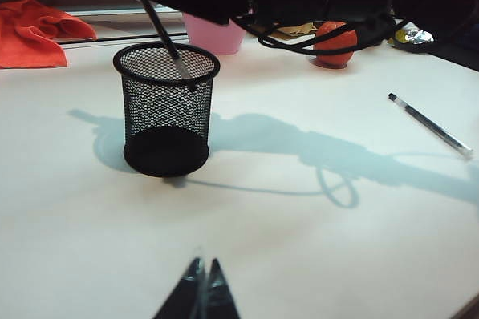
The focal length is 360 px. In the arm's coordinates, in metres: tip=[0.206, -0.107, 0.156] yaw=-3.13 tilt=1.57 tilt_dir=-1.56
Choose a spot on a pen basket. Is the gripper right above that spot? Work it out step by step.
Pen basket: at (166, 119)
Going straight down, the gripper lands: below the image
Offset right in the image: about -0.051 m
Offset up in the image: about 0.211 m
Image right, in the arm's axes = (cos(yaw), sin(yaw)) = (cos(-3.13), sin(-3.13)) = (-1.000, -0.012)
Image up, in the arm's axes = (-sin(yaw), cos(yaw)) = (0.012, -1.000)
Move = offset right * image right + offset up * image up = -0.051 * (-1.000, -0.012) + 0.211 * (0.012, -1.000) = (0.054, -0.210) m
New position = tip + move = (0.206, -0.107) + (0.054, -0.210) = (0.260, -0.317) m
Length of the move = sqrt(0.054^2 + (-0.210)^2) = 0.217 m
Lined up (within 0.02 m)? 0.217 >= 0.02, so no
